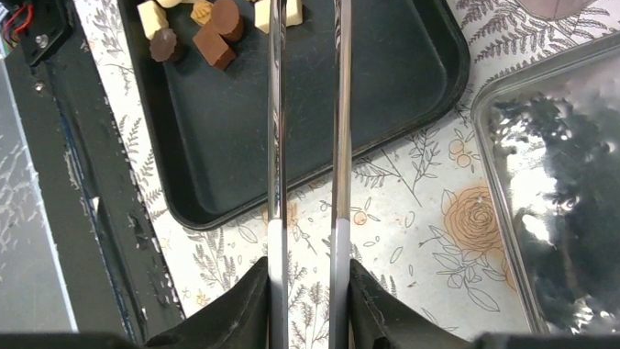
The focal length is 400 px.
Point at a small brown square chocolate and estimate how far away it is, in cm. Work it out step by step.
Location: (212, 45)
Edges: (199, 30), (228, 65)
Span in pixels = sqrt((228 - 199)^2 + (65 - 30)^2) = 45 px
True span ≈ 3.8 cm
Depth = focal length * true span / span in pixels = 400 * 3.8 / 45 = 33.8 cm
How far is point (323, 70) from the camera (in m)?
0.297
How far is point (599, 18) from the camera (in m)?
0.227
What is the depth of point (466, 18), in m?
0.258
